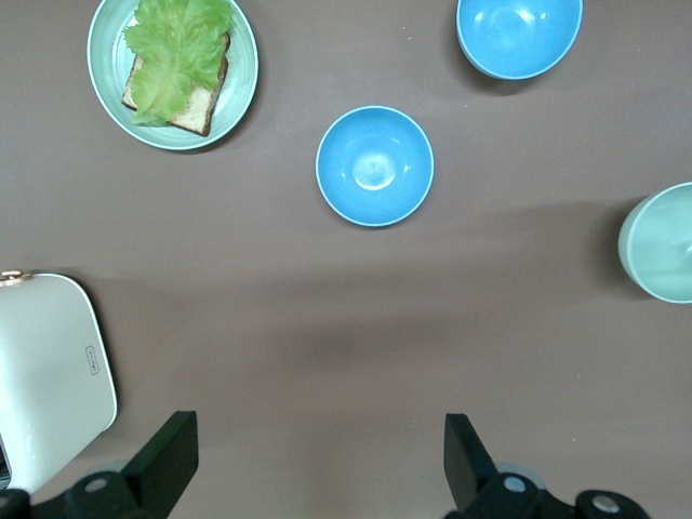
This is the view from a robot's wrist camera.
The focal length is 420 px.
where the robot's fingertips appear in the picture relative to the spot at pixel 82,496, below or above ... above
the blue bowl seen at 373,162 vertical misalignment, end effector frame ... 0.154 metres up
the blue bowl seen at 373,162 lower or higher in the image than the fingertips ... higher
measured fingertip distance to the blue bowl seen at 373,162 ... 0.392 metres
